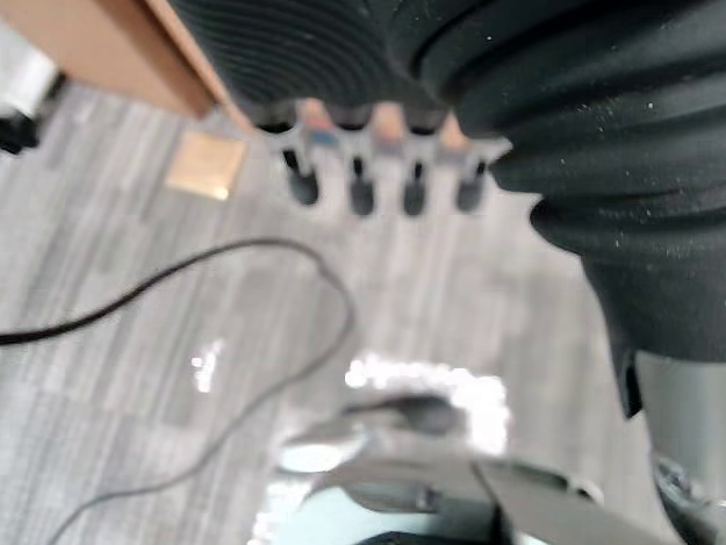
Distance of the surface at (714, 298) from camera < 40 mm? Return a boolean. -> False
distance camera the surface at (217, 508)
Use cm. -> Approximately 56 cm
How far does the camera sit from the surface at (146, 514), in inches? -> Approximately 23 in
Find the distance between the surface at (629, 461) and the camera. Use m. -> Approximately 0.51 m
